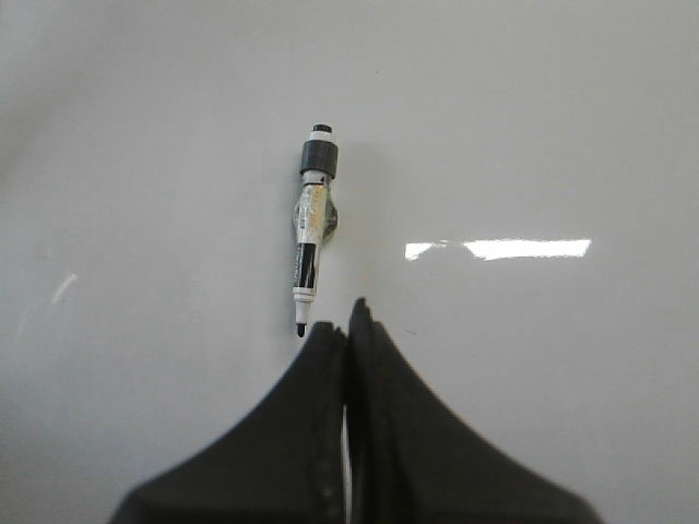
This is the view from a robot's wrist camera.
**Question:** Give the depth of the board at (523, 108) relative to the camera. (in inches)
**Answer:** Looks like 14.4 in.

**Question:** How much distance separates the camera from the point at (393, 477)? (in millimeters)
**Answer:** About 69 mm from the camera.

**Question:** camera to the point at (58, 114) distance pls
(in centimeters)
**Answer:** Approximately 38.6 cm.

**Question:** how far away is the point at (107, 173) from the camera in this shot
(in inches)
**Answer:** Roughly 14.9 in from the viewpoint.

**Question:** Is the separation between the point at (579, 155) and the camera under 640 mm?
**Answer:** Yes

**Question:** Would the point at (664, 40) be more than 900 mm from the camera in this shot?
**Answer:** No

